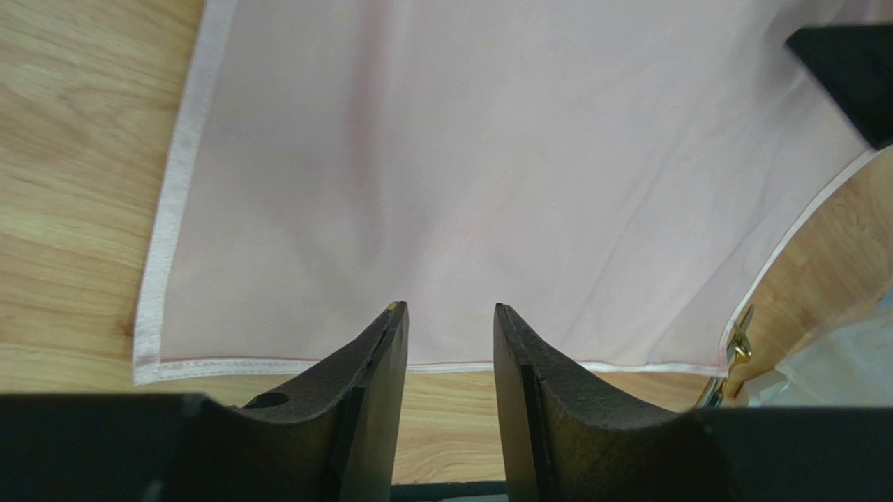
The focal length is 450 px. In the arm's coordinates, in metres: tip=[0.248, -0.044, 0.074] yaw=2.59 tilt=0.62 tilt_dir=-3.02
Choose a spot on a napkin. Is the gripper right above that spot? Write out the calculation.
Napkin: at (503, 157)
Where the gripper would land: (373, 228)
Error right in the picture ≈ 0.069 m
Error up in the picture ≈ 0.024 m
Picture right, in the arm's axes = (cos(yaw), sin(yaw)) = (cos(2.59), sin(2.59)) = (-0.852, 0.524)
Picture up, in the arm's axes = (-sin(yaw), cos(yaw)) = (-0.524, -0.852)
Move = error right × picture right + error up × picture up = 0.069 × (-0.852, 0.524) + 0.024 × (-0.524, -0.852) = (-0.071, 0.016) m
Target = tip + move = (0.248, -0.044) + (-0.071, 0.016) = (0.177, -0.028) m
Distance to move = √((-0.071)² + 0.016²) = 0.073 m
Lined up (within 0.02 m)? 0.073 ≥ 0.02, so no
